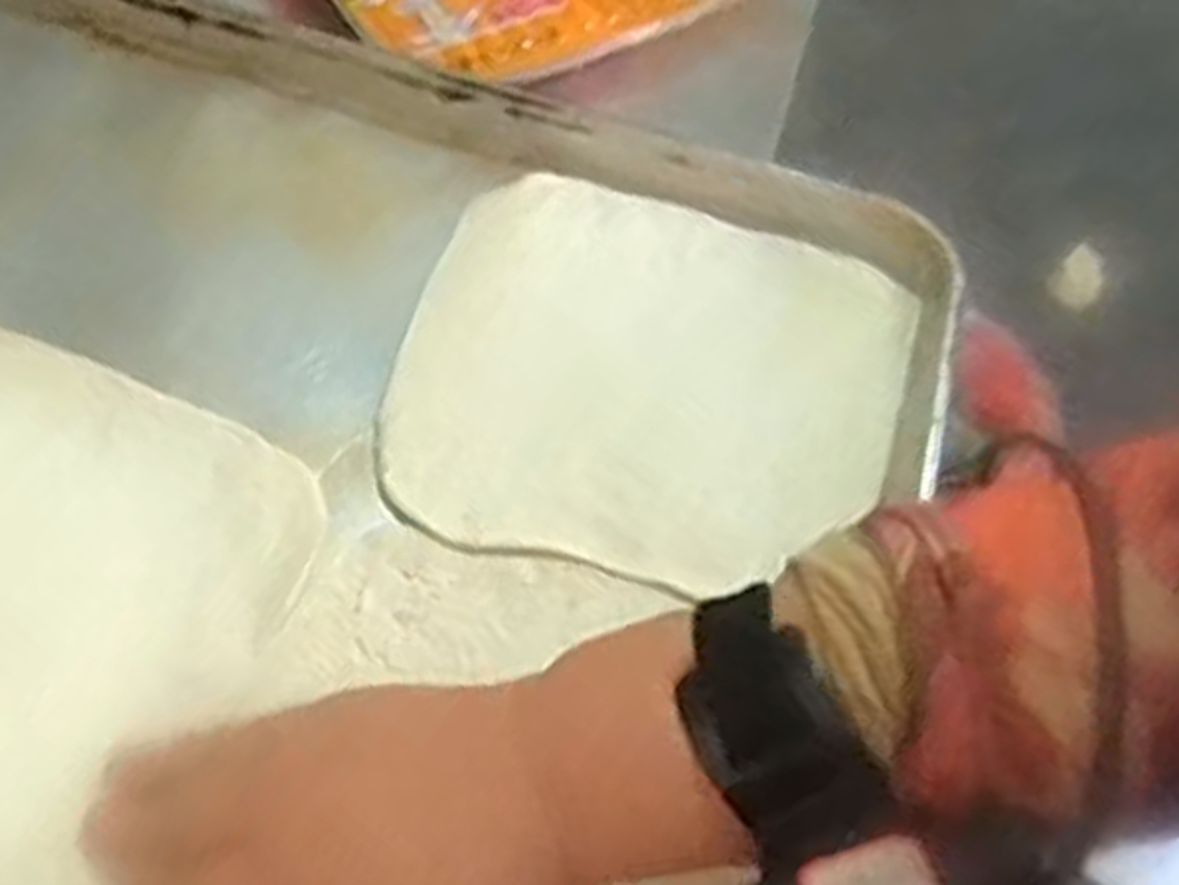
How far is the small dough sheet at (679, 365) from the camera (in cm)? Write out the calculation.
Opposite edges: (404, 337), (889, 457)
Actual span ≈ 20.1 cm
Apparent span = √((889 - 404)² + (457 - 337)²) = 500 px
Focal length ≈ 1390 px
Depth = focal length × actual span / apparent span = 1390 × 20.1 / 500 = 55.9 cm
